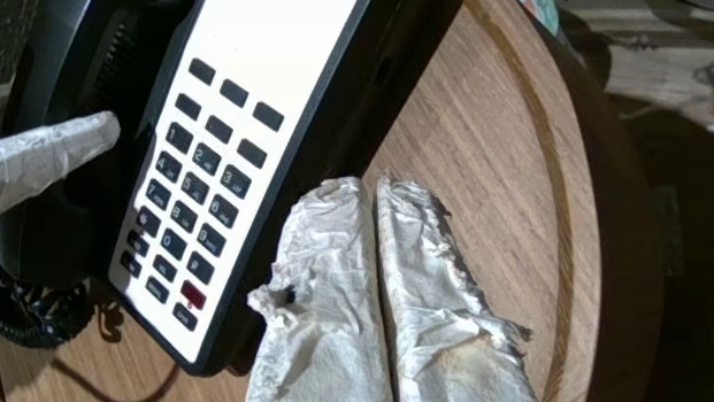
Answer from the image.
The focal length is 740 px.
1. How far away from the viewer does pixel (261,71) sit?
Roughly 307 millimetres from the viewpoint.
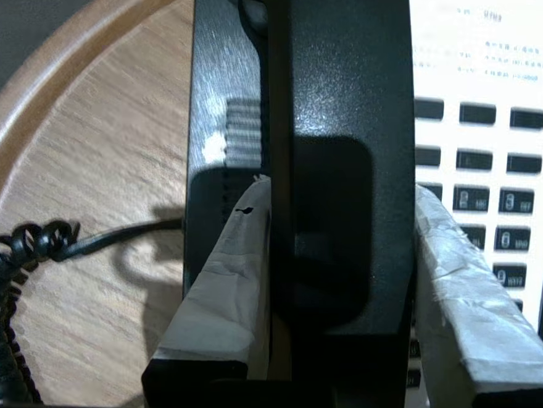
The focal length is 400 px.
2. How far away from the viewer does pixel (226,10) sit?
Roughly 134 millimetres from the viewpoint.
